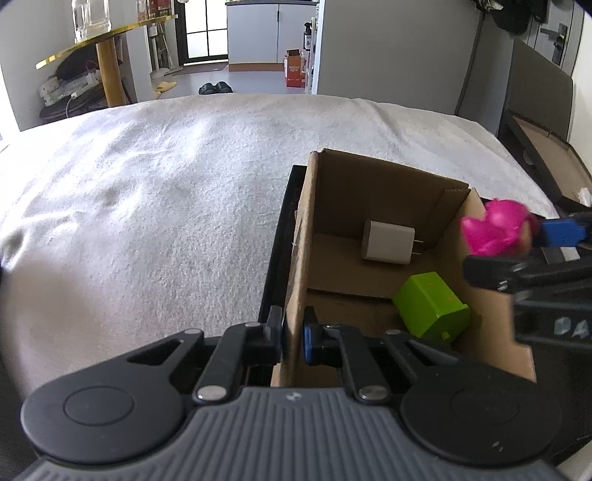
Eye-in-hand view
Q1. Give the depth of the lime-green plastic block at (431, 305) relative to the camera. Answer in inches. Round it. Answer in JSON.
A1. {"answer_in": 7}

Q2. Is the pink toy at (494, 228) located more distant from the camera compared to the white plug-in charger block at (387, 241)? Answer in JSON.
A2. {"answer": false}

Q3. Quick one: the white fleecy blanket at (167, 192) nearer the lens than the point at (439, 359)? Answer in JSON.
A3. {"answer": false}

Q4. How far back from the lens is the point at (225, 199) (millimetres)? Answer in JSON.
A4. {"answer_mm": 325}

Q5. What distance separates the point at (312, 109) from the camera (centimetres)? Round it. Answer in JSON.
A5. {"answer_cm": 54}

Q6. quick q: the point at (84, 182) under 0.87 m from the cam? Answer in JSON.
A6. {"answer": true}

